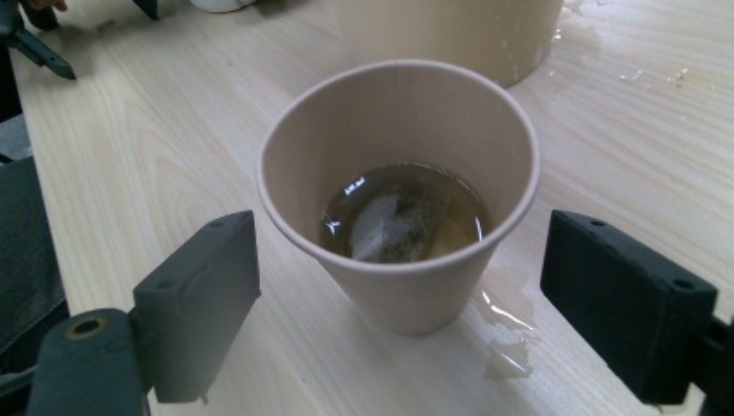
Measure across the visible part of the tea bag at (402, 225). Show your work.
Physical size ≈ 2.7 cm
Edges: (363, 209), (432, 238)
Size in the image = √((432 - 363)² + (238 - 209)²) = 75 px
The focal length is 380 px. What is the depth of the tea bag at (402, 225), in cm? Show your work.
Depth = focal length · physical size / size in the image = 380 · 2.7 / 75 = 13.7 cm
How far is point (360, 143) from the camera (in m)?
0.139
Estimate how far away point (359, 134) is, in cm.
13.6
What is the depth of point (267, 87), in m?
0.263
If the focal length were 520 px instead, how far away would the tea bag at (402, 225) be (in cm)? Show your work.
Depth = focal length · physical size / size in the image = 520 · 2.7 / 75 = 18.7 cm
